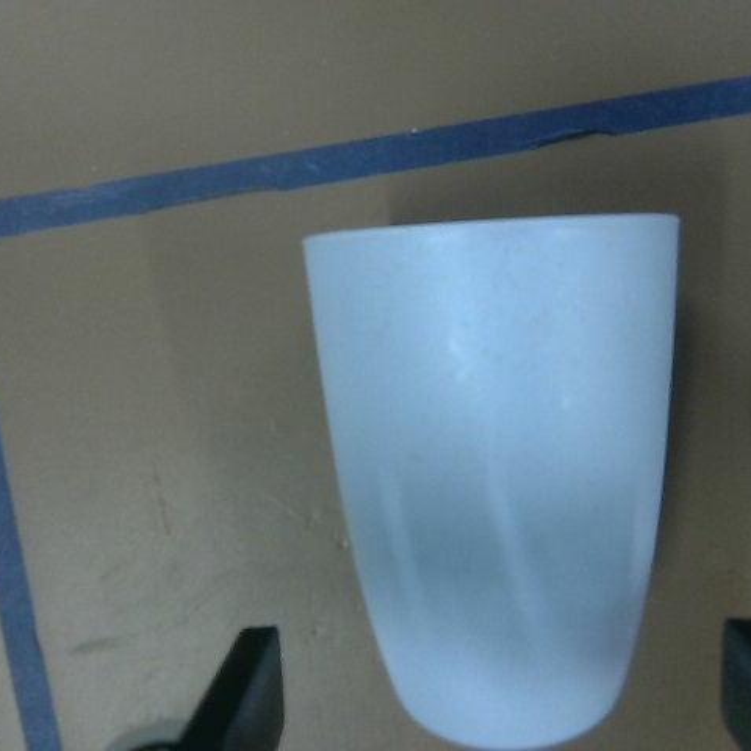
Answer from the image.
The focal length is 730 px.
fingertips to the cup at (x=496, y=352) under 9 cm? True or false? true
